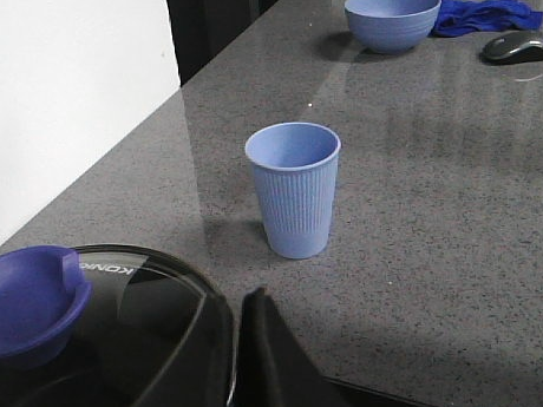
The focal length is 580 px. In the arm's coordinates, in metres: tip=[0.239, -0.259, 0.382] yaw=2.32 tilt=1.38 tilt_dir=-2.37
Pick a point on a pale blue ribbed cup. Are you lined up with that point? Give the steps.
Pale blue ribbed cup: pixel (292, 155)
Going straight down, the gripper lands: below the picture
Error right in the picture ≈ 0.037 m
Error up in the picture ≈ 0.388 m
Picture right, in the arm's axes = (cos(yaw), sin(yaw)) = (cos(2.32), sin(2.32)) = (-0.681, 0.732)
Picture up, in the arm's axes = (-sin(yaw), cos(yaw)) = (-0.732, -0.681)
Move = error right × picture right + error up × picture up = 0.037 × (-0.681, 0.732) + 0.388 × (-0.732, -0.681) = (-0.309, -0.237) m
Target = tip + move = (0.239, -0.259) + (-0.309, -0.237) = (-0.070, -0.496) m
Distance to move = √((-0.309)² + (-0.237)²) = 0.389 m
Lined up (within 0.02 m)? 0.389 ≥ 0.02, so no
